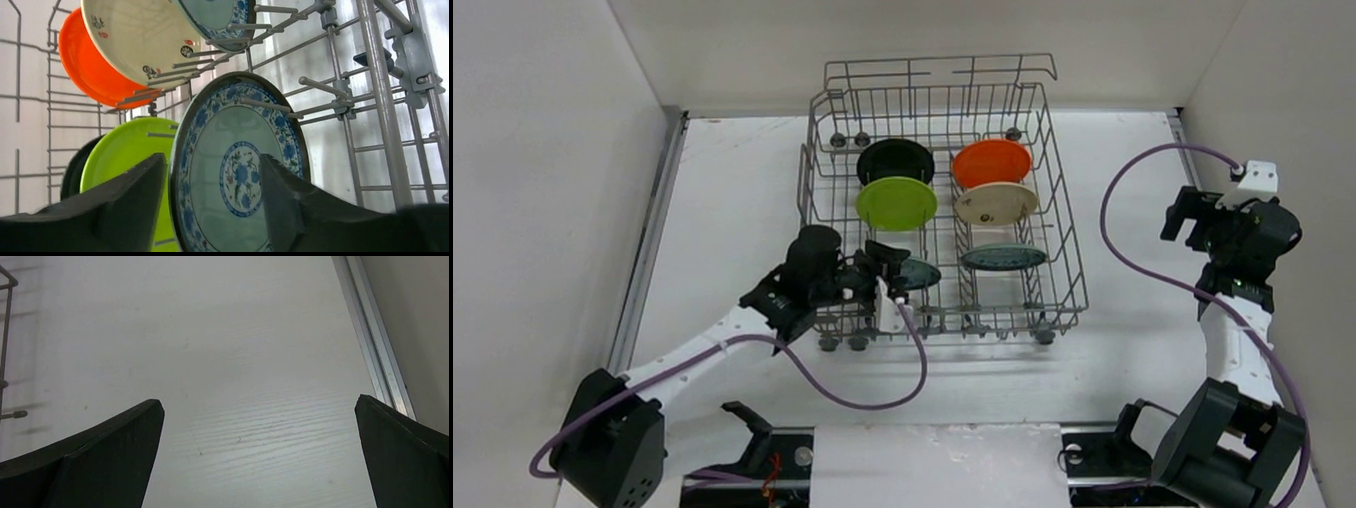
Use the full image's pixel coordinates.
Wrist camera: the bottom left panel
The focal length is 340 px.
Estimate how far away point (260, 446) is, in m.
0.312
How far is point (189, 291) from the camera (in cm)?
37.7
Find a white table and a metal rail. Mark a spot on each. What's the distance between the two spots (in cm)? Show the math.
White table: pixel (210, 307), depth ≈ 36.9 cm
Metal rail: pixel (355, 291), depth ≈ 39.7 cm
Offset across the image ≈ 16.6 cm
Depth offset = 39.7 - 36.9 = 2.8 cm
Straight-line distance = √(offset across the image² + depth offset²) = √(16.6² + 2.8²) = 16.8 cm
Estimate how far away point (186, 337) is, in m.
0.355
